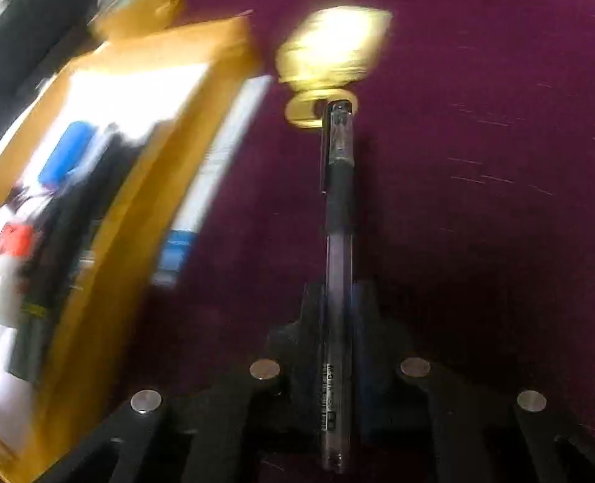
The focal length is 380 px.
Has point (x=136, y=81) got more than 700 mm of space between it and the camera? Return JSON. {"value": false}
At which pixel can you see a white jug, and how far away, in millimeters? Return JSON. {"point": null, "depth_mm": null}
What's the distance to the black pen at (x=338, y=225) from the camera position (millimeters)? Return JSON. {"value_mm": 140}
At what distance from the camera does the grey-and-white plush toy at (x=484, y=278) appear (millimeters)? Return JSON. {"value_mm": null}
